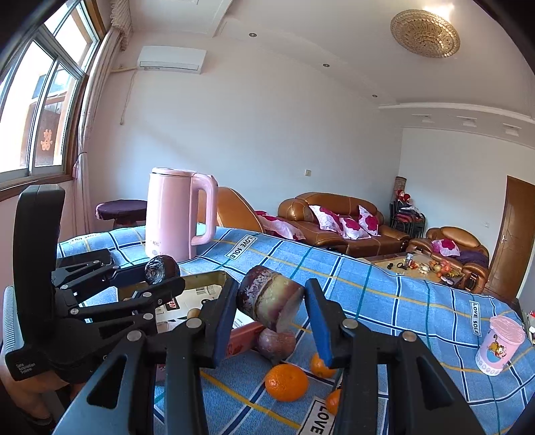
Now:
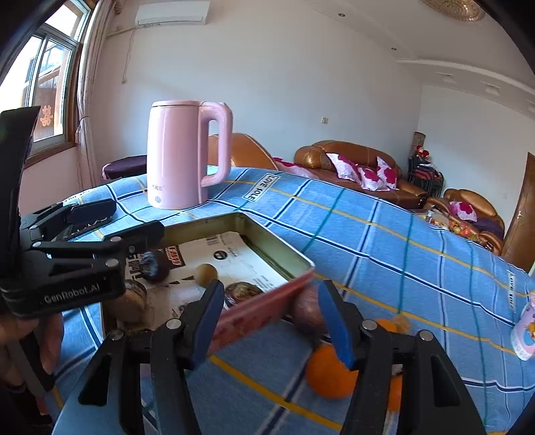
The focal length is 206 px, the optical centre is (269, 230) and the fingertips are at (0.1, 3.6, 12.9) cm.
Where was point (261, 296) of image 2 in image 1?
[237, 329]
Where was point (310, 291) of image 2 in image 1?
[272, 329]
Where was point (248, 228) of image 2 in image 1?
[228, 282]
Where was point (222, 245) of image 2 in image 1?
[208, 295]
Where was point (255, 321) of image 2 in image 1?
[231, 348]
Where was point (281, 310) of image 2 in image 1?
[249, 342]
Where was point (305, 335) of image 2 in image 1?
[267, 359]
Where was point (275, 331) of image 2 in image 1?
[245, 357]
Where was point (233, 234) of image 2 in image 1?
[217, 286]
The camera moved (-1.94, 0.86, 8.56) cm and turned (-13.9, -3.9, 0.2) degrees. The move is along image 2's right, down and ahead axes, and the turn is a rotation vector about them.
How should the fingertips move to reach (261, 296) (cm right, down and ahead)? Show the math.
Match in image 1: (237, 329)
Lens distortion: too large to triangulate
Depth by eye ≈ 15.7 cm
Right of the camera ≈ -0.6 cm
Down from the camera ≈ 5.3 cm
From the fingertips = (right, down, depth) − fingertips = (-0.6, 5.3, 15.7) − (0.1, 3.6, 12.9) = (-0.7, 1.7, 2.8) cm
Between the fingers? no
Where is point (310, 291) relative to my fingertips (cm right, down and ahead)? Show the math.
Match in image 1: (272, 329)
Lens distortion: too large to triangulate
Depth by eye ≈ 17.1 cm
Right of the camera ≈ 3.6 cm
Down from the camera ≈ 5.3 cm
From the fingertips = (right, down, depth) − fingertips = (3.6, 5.3, 17.1) − (0.1, 3.6, 12.9) = (3.5, 1.7, 4.2) cm
Between the fingers? no
